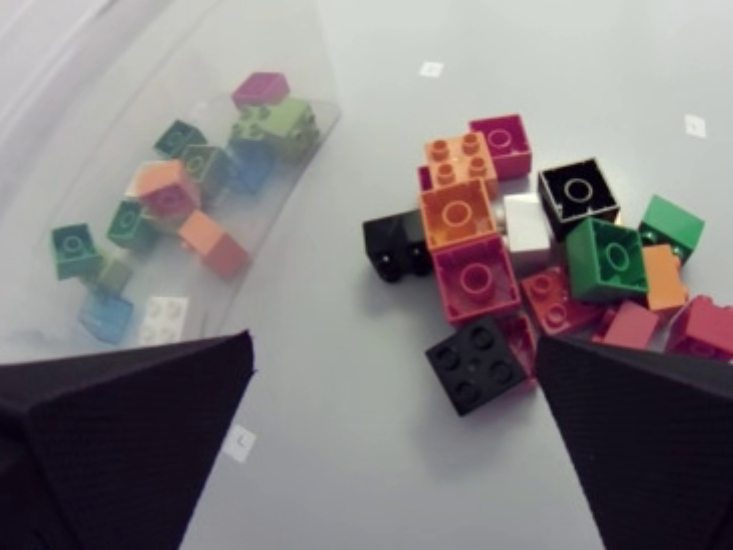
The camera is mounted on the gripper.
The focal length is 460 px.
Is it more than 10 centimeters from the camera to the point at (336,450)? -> Yes
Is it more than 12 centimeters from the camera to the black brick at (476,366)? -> Yes
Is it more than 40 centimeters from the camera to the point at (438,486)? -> No
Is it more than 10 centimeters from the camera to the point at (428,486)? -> Yes
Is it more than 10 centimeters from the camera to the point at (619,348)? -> No
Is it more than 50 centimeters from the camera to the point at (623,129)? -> No
